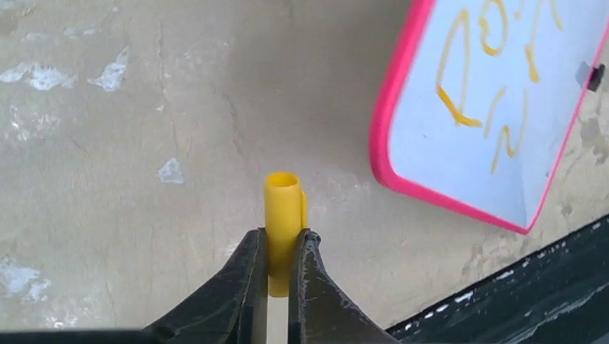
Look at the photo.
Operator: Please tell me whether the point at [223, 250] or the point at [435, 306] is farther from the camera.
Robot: I think the point at [435, 306].
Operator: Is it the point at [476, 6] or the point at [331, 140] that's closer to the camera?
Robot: The point at [476, 6] is closer.
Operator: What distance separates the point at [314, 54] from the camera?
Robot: It's 31.9 centimetres away.
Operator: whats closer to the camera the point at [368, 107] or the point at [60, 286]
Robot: The point at [60, 286] is the nearer one.
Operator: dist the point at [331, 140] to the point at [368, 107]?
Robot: My estimate is 3.8 centimetres.
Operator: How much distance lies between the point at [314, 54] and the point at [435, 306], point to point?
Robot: roughly 22.9 centimetres
